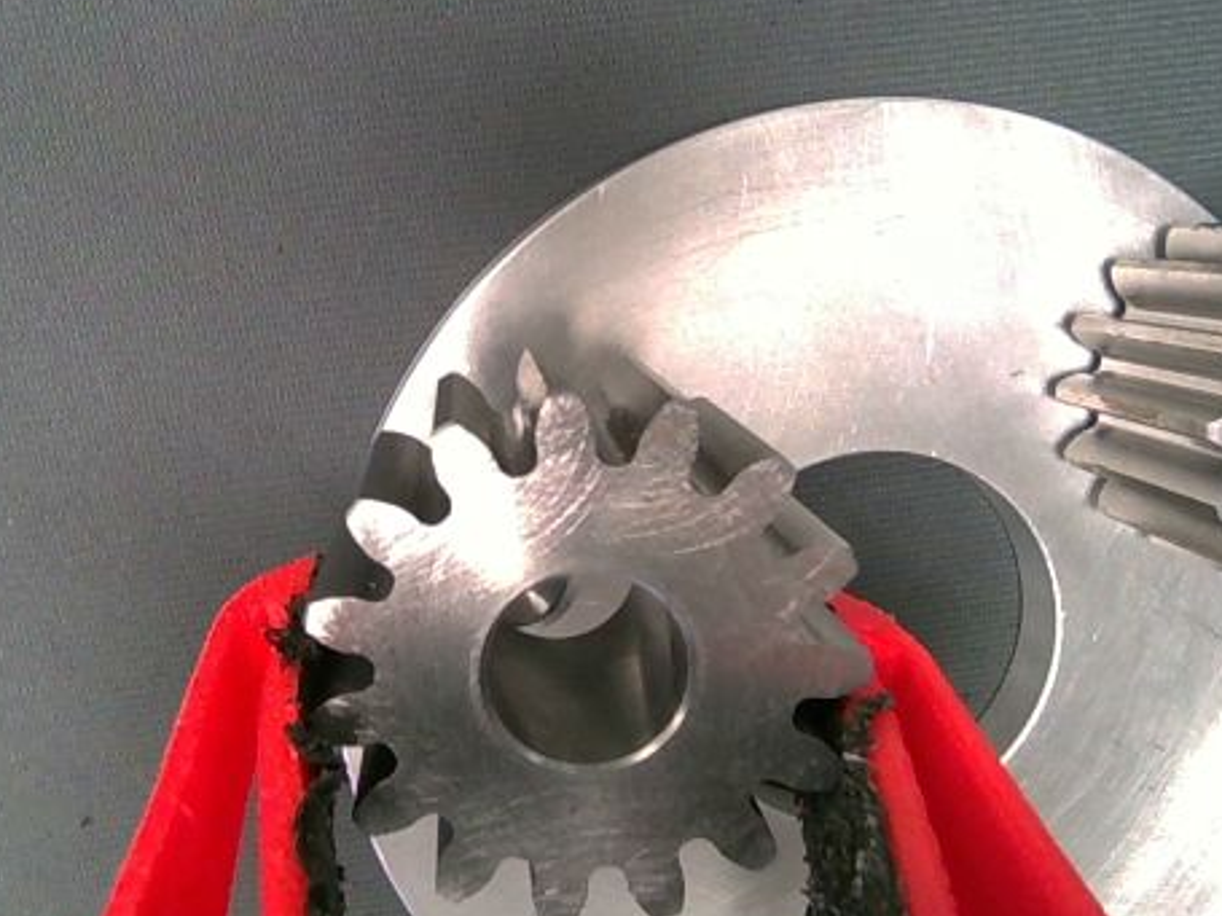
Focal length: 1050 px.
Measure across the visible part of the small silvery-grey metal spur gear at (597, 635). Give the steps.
Actual size ≈ 3.9 cm
Edges: (438, 841), (751, 438)
Apparent size = √((751 - 438)² + (841 - 438)²) = 510 px
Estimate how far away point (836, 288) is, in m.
0.122
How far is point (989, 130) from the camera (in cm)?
12.1
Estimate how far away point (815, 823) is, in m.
0.080
